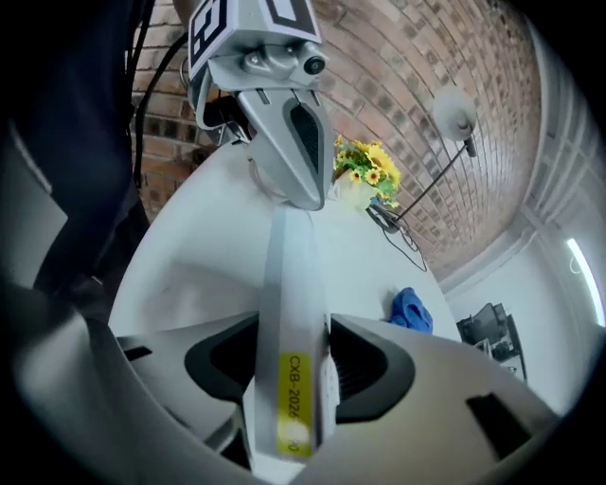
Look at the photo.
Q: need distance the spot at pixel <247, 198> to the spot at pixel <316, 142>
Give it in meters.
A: around 0.122 meters
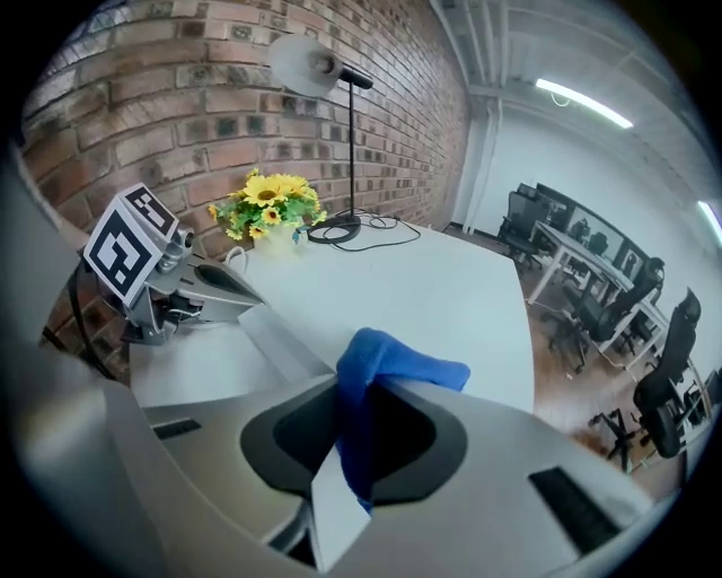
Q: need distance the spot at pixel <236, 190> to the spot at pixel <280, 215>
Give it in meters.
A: around 0.161 meters
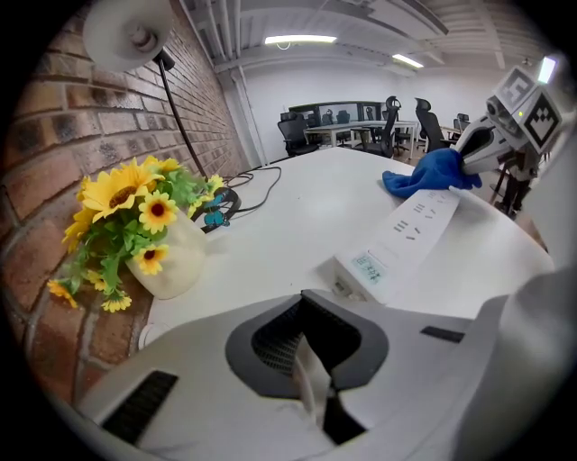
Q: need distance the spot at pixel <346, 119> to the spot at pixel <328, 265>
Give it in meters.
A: around 4.491 meters
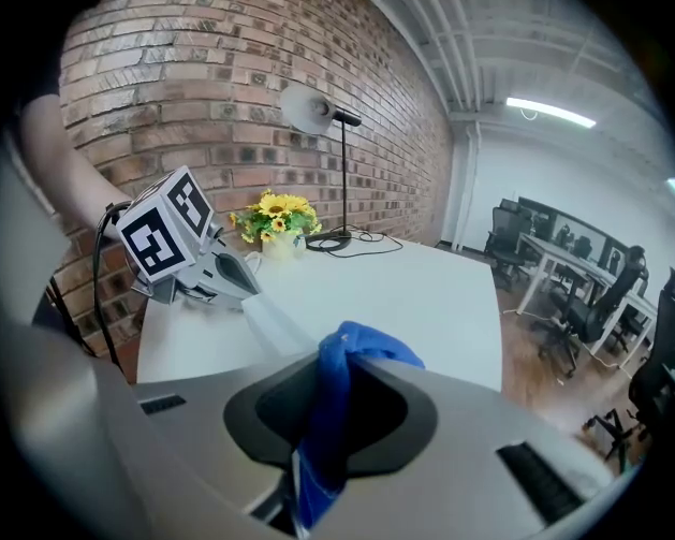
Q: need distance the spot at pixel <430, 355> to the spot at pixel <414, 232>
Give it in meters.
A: around 1.658 meters
